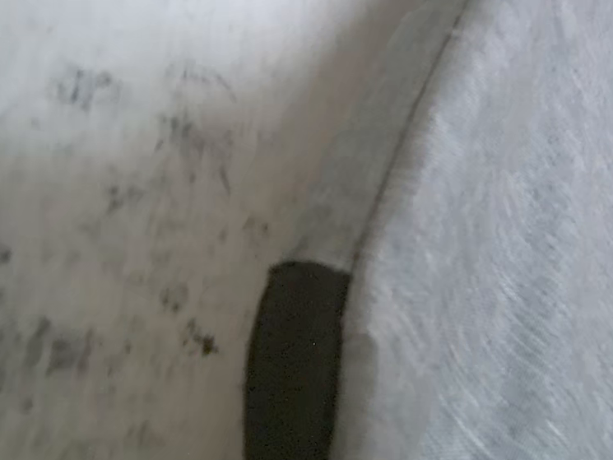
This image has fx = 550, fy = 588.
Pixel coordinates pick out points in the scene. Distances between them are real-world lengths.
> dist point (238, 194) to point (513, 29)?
~8.5 centimeters
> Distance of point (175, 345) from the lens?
~10.4 centimeters
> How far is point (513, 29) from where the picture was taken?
~14.5 centimeters
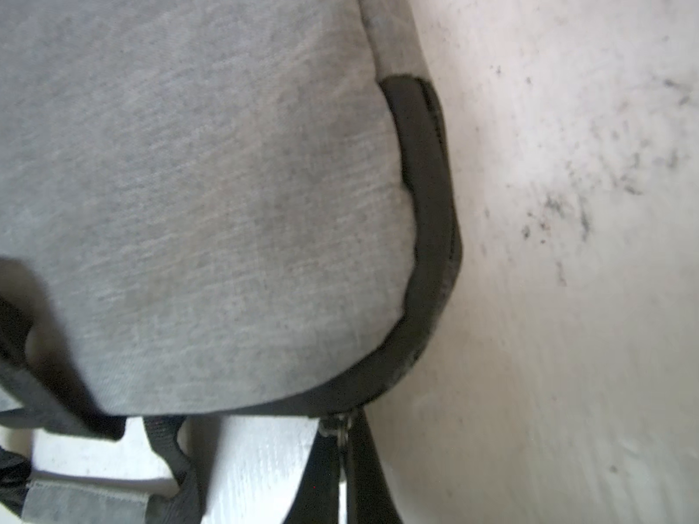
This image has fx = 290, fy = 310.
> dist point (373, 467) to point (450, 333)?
~4.6 centimeters
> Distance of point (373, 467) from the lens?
~7.1 centimeters
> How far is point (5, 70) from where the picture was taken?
~10.3 centimeters
